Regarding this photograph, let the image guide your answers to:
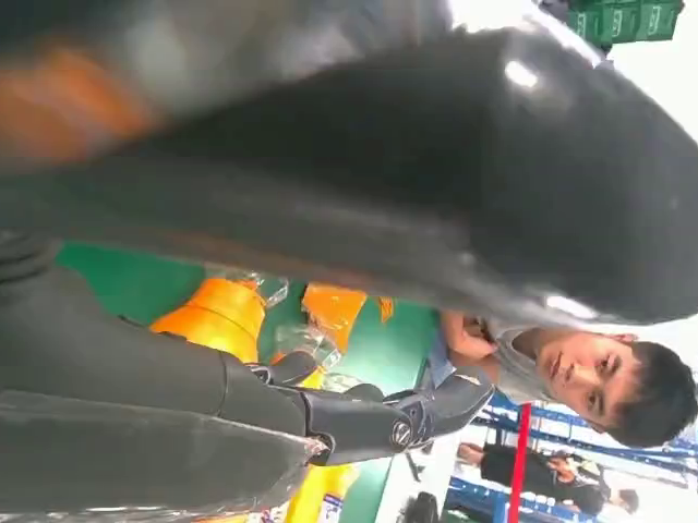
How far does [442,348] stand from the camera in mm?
964

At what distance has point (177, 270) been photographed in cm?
31.9

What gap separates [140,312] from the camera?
297 mm

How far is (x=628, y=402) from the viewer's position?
0.651 m

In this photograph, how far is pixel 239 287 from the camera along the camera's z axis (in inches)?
12.48

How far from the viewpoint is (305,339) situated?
0.409 meters

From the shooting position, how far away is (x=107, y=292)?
0.904ft

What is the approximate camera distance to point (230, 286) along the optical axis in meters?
0.315

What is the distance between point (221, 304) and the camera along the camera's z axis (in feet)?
0.984
